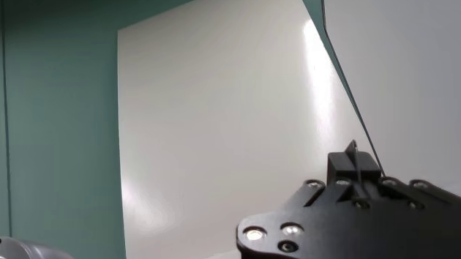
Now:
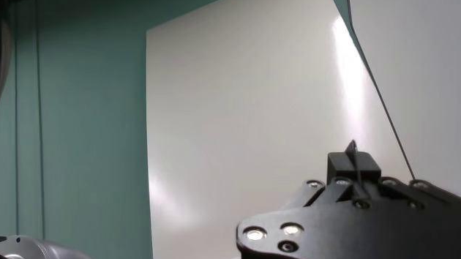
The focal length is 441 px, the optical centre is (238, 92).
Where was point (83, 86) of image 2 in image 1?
[51, 87]
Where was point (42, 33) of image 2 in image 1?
[7, 32]
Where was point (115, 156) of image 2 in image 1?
[85, 158]
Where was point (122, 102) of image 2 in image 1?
[92, 103]
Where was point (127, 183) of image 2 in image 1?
[98, 185]
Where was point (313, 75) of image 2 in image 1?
[286, 77]
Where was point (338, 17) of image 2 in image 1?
[309, 21]
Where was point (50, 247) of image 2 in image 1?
[34, 247]
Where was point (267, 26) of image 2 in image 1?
[240, 28]
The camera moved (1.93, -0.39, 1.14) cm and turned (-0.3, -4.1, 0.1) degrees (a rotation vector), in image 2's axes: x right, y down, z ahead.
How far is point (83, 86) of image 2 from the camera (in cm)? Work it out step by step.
Same point in image 1: (51, 87)
Lens distortion: small
Without the rotation = (51, 87) rotated by (0.3, 4.1, -0.1) degrees = (87, 85)
Parallax in x = 87 − 83 = 4 px, too small to triangulate
Estimated depth ≈ 207.0 cm
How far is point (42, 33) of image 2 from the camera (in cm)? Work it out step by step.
Same point in image 1: (7, 32)
Lens distortion: small
Without the rotation = (7, 32) rotated by (0.3, 4.1, -0.1) degrees = (46, 32)
Parallax in x = 46 − 42 = 4 px, too small to triangulate
Estimated depth ≈ 227.7 cm
